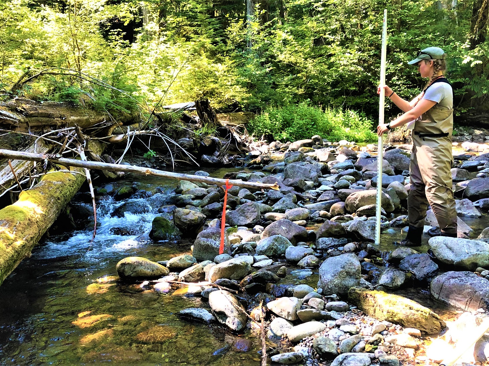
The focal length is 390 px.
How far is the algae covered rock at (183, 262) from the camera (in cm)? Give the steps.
Opposite edges: (167, 267), (195, 258)
Physical size: about 38.7 cm
Apparent size = sqrt((195 - 167)^2 + (267 - 258)^2) = 29 px
Distance from the camera = focal length * physical size / apparent size = 390 * 38.7 / 29 = 520.4 cm
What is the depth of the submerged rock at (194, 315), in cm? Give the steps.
Opposite edges: (177, 312), (215, 320)
Physical size: about 37.4 cm
Apparent size = sqrt((215 - 177)^2 + (320 - 312)^2) = 39 px
Distance from the camera = focal length * physical size / apparent size = 390 * 37.4 / 39 = 374.0 cm
